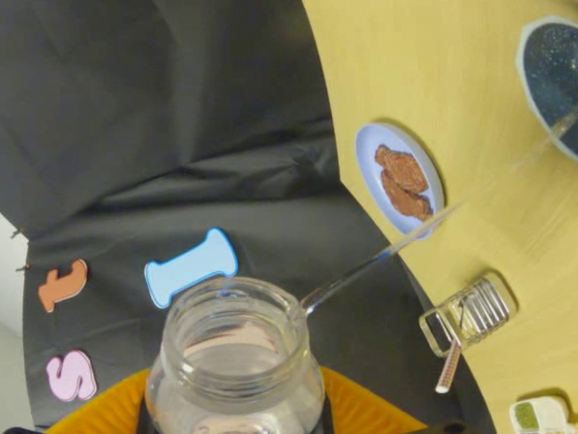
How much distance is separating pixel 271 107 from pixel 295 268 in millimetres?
658

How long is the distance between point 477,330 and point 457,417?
39.9 centimetres

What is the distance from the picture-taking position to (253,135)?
44.81 inches

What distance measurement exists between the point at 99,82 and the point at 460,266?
1.277 metres

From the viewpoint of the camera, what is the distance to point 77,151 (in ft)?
3.771

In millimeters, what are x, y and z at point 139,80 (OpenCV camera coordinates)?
(-511, -585, 966)

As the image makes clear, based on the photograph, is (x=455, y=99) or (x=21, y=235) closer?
(x=455, y=99)

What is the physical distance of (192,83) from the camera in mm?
957

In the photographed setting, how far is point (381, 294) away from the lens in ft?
2.322

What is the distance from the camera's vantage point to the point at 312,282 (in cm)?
76.8

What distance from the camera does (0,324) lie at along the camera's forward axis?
196.9 cm

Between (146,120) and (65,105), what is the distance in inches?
15.14

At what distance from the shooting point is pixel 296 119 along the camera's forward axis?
3.671ft

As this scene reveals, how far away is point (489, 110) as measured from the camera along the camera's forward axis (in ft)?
0.850

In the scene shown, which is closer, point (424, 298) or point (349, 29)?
point (349, 29)

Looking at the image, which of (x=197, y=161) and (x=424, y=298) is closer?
(x=424, y=298)

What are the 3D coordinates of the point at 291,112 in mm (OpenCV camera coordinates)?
(21, -432, 1098)
